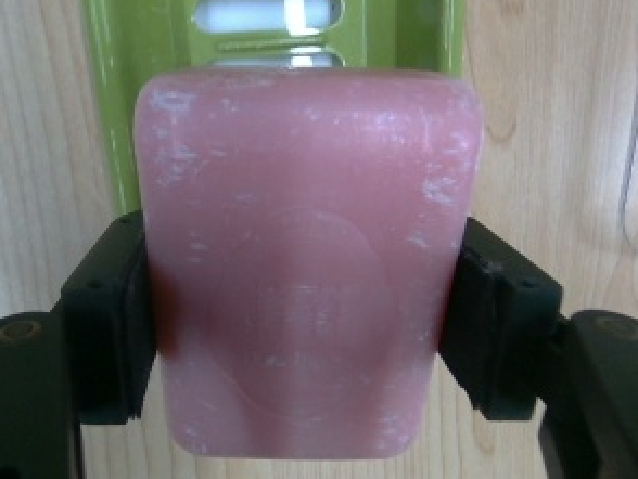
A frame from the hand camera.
width of the pink soap bar near (307, 165) in scene:
4.4 cm.
measured depth of the green soap dish near (294, 16):
13.4 cm.
the pink soap bar near (307, 165) depth:
6.0 cm.
